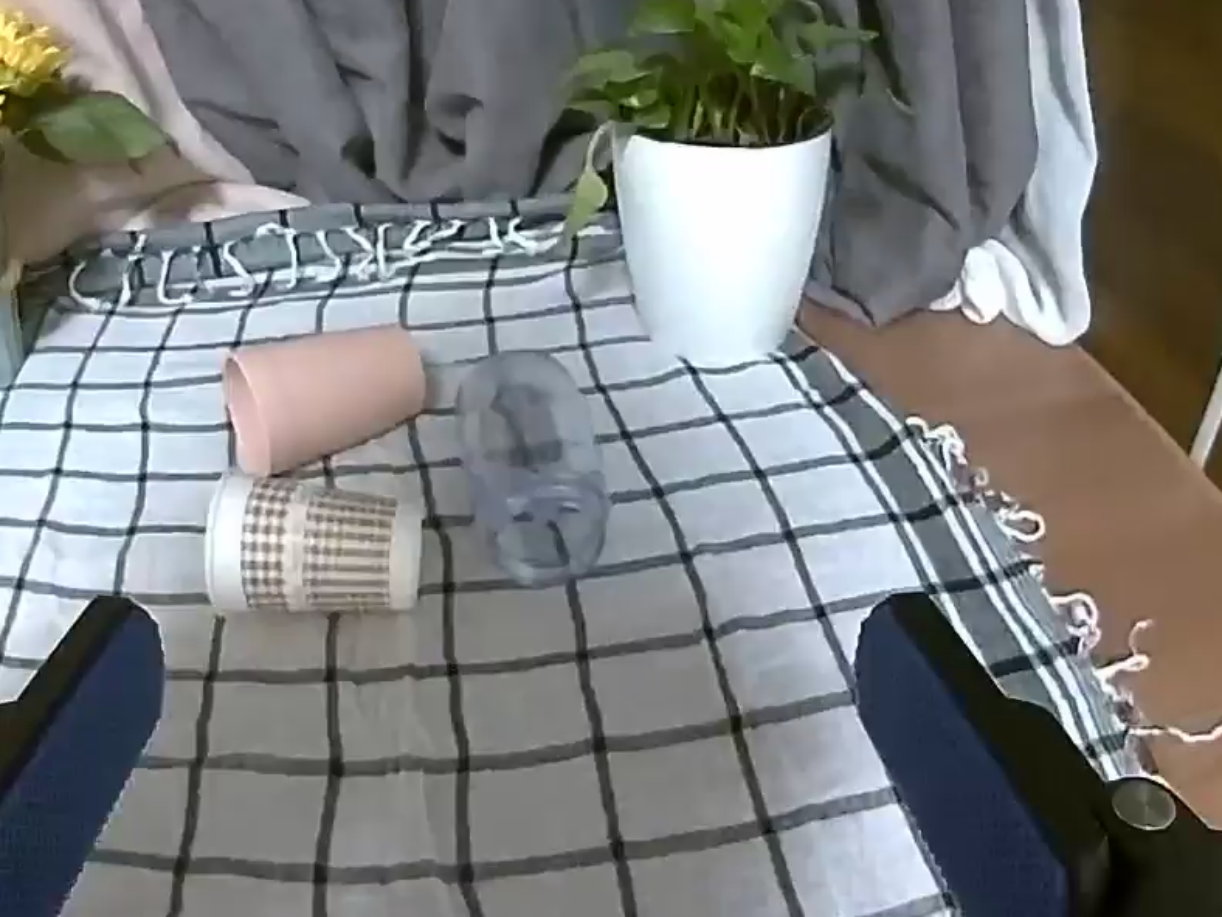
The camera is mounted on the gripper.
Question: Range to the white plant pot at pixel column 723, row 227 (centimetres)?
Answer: 55.8 centimetres

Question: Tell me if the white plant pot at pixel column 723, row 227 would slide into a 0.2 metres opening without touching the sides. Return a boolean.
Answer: true

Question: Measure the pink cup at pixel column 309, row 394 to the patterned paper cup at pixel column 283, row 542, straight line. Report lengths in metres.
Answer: 0.124 metres

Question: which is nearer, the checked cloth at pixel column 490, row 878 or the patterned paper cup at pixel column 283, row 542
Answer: the checked cloth

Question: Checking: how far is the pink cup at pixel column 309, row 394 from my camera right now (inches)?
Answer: 20.6 inches

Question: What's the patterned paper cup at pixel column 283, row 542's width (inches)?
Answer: 2.5 inches

